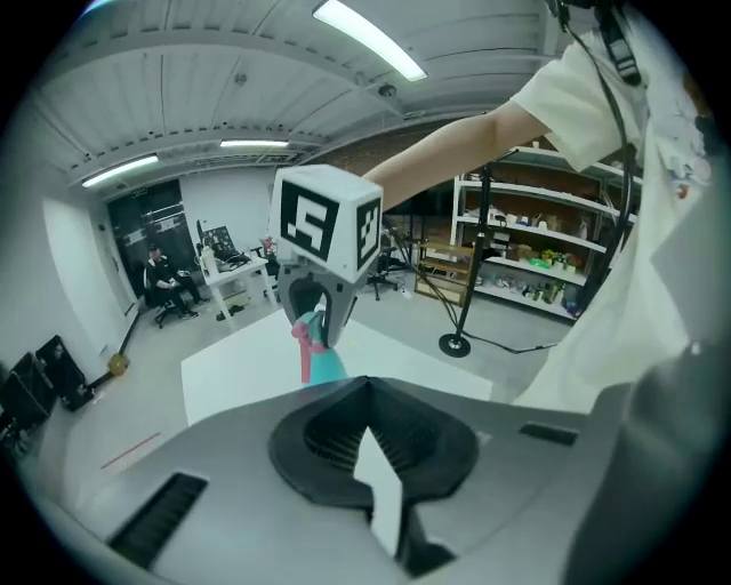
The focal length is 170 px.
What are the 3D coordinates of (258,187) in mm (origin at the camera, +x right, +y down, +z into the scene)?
(-2899, -2911, 3907)

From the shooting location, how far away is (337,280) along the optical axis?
14.3 cm

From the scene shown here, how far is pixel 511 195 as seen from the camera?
1788 millimetres

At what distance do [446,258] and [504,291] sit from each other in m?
0.98

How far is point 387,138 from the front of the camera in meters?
2.60

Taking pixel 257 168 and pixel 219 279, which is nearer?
pixel 219 279

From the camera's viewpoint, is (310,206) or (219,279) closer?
(310,206)

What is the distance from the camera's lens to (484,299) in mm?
2255

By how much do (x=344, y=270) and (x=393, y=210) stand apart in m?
3.08

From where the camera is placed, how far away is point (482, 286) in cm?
226.4

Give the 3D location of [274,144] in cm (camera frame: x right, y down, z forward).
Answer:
(-163.6, -273.8, 237.9)

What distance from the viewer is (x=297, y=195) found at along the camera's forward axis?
9.1 centimetres

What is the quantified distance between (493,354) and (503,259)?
126.6cm

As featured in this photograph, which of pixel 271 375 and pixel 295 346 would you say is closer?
pixel 271 375

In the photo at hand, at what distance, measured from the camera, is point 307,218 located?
97mm

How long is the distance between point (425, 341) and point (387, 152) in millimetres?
3311

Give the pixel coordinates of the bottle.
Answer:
(326, 367)

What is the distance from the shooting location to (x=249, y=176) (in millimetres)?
3610
